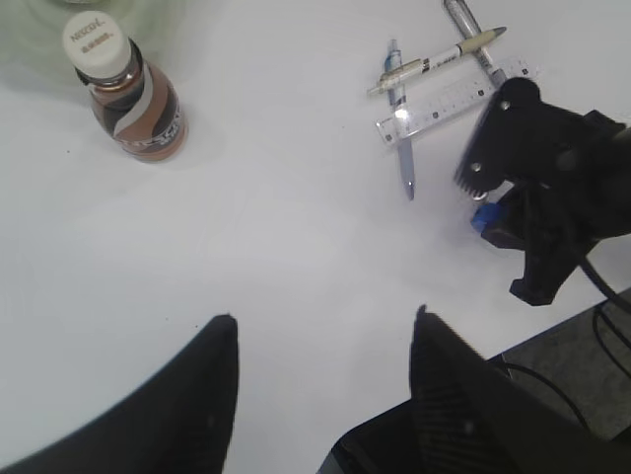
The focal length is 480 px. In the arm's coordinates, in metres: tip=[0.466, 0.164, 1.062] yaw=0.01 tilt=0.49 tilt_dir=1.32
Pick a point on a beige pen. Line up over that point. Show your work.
Beige pen: at (397, 76)
Where the gripper would land: (273, 294)
Offset right in the image ~ 0.106 m
Offset up in the image ~ 0.193 m
Image right, in the arm's axes = (cos(yaw), sin(yaw)) = (cos(0.01), sin(0.01)) = (1.000, 0.010)
Image up, in the arm's axes = (-sin(yaw), cos(yaw)) = (-0.010, 1.000)
Move = offset right * image right + offset up * image up = 0.106 * (1.000, 0.010) + 0.193 * (-0.010, 1.000) = (0.104, 0.194) m
Target = tip + move = (0.466, 0.164) + (0.104, 0.194) = (0.570, 0.358) m
Distance to move = sqrt(0.104**2 + 0.194**2) = 0.220 m
Lined up already (within 0.02 m)? 0.220 >= 0.02, so no
